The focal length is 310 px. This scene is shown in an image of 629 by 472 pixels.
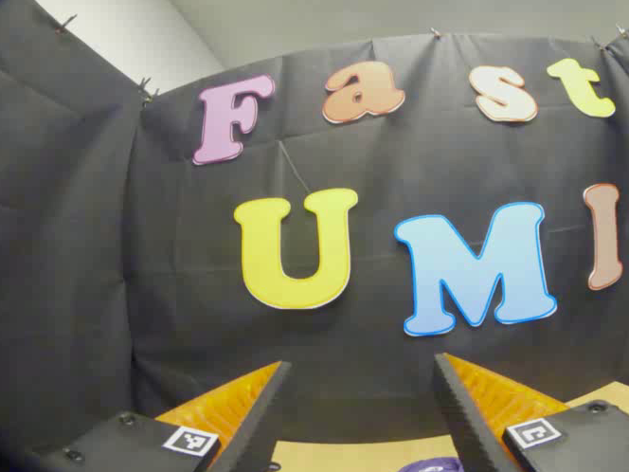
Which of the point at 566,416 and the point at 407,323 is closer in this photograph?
the point at 566,416

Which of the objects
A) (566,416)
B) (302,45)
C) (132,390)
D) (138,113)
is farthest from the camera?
(302,45)

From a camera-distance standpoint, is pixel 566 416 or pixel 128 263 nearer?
pixel 566 416

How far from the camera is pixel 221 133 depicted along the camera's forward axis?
1.094 meters

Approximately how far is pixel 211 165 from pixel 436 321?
0.952 metres

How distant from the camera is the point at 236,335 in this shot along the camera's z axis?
85.7 cm

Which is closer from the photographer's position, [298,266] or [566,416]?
[566,416]

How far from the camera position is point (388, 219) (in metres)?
0.795

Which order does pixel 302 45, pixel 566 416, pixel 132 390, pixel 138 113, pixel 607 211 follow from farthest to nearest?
pixel 302 45
pixel 138 113
pixel 132 390
pixel 607 211
pixel 566 416

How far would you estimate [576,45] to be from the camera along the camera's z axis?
0.626 metres

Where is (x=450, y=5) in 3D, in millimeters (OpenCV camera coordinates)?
(1178, -2494, 1835)

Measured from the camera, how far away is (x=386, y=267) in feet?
2.503

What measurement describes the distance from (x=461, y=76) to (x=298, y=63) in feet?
2.195

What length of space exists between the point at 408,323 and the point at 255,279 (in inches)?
18.11

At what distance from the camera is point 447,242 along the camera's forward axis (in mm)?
701

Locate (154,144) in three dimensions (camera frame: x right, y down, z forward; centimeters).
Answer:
(-73.4, -44.7, 117.3)

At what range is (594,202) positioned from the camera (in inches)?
22.22

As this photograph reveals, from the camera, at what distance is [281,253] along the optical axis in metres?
0.893

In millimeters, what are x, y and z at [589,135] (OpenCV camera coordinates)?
(821, -346, 581)

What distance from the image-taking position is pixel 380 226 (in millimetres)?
801

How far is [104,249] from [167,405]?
0.704 m

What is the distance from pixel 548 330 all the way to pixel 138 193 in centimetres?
150.7

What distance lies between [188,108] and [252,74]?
339 mm
